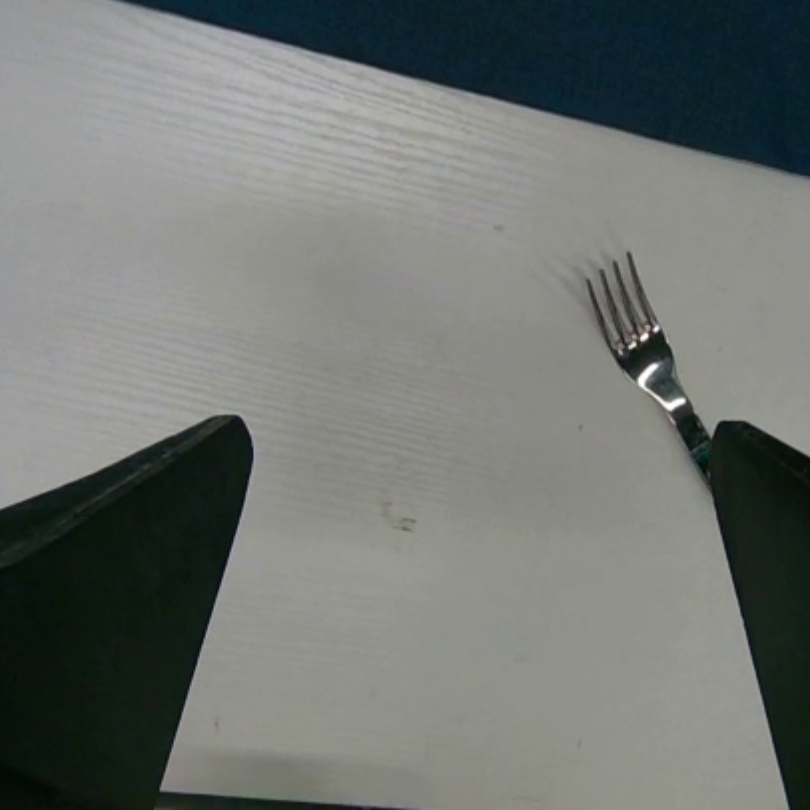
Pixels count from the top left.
Where is the fork seen at (633, 336) left-right relative to the gripper fingers, and how far?

5.8 cm to the right

How far ahead of your fingertips is the fork seen at (633, 336), counting only the way the gripper faces?

Roughly 13.2 cm

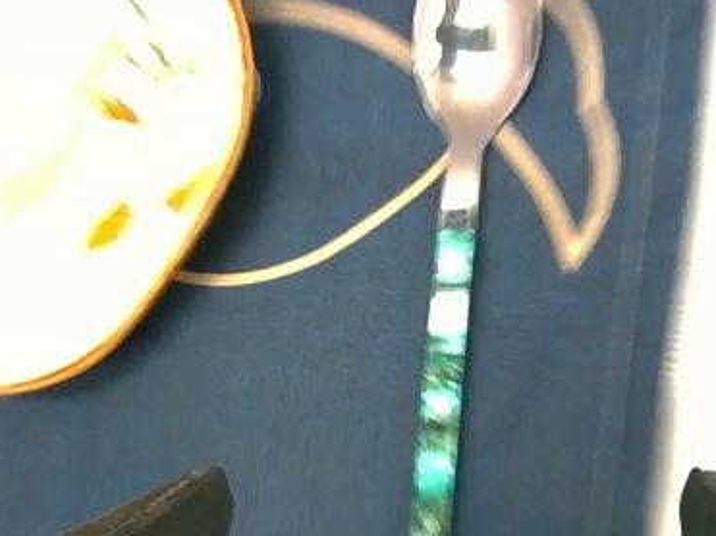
Where is the spoon seen at (477, 10) left-right relative to the gripper fingers, and how far?

0.8 cm to the right

How far ahead of your fingertips is the spoon seen at (477, 10), counting only the way the gripper faces?

Roughly 16.9 cm

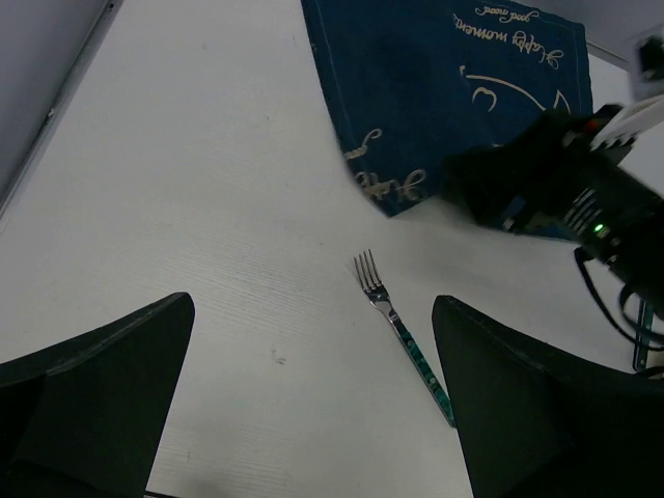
Where is the fork handle seen at (405, 336) left-right relative to the gripper fingers, and how far?

8.7 cm to the right

How far ahead of your fingertips is the fork handle seen at (405, 336), counting only the way the gripper faces?

Roughly 12.7 cm

